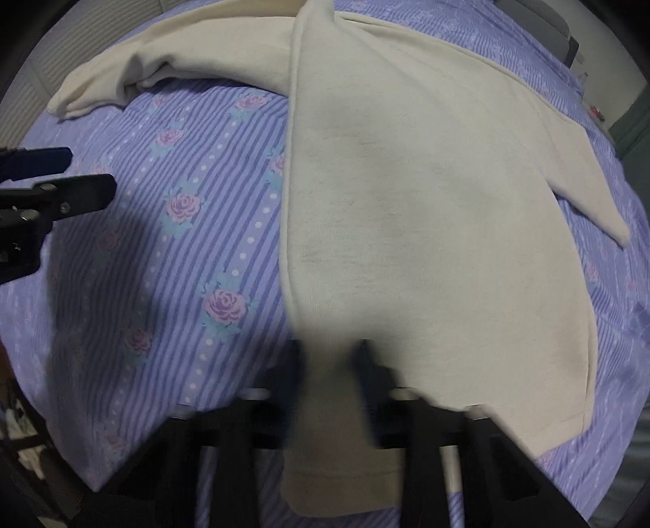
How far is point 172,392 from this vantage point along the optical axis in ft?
0.334

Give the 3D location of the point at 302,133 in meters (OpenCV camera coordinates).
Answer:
(-0.015, -0.084, 0.128)

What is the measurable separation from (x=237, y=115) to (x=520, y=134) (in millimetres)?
243

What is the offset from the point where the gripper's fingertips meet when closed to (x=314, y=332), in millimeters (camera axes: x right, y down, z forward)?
(-7, -13, -23)

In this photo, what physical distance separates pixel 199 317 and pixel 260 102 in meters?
0.140

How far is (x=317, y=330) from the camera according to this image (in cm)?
10.6

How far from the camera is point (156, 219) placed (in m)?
0.111

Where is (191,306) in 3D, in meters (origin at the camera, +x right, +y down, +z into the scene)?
(-0.064, 0.013, 0.106)

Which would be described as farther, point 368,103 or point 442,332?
point 368,103

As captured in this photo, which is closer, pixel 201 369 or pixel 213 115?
pixel 201 369

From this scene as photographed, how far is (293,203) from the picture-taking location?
0.384 ft

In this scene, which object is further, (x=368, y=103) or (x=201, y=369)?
(x=368, y=103)

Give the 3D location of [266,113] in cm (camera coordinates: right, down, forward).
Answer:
(-3.9, -10.6, 13.1)

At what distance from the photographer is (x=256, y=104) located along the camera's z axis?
13.2 centimetres

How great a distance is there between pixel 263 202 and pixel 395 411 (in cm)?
10.8

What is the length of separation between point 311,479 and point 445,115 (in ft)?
0.808

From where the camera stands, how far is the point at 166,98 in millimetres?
139

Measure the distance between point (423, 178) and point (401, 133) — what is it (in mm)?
36

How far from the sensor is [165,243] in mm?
109

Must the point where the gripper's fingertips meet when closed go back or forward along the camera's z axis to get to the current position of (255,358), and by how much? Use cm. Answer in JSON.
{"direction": "back", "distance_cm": 2.6}

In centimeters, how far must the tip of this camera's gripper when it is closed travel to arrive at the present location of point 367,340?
3.1

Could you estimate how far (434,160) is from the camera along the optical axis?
12.9 cm

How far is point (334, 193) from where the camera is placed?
0.390 feet

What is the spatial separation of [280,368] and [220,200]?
0.287ft

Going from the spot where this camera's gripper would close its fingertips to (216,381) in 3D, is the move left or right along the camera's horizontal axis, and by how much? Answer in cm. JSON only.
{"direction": "left", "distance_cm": 5.3}
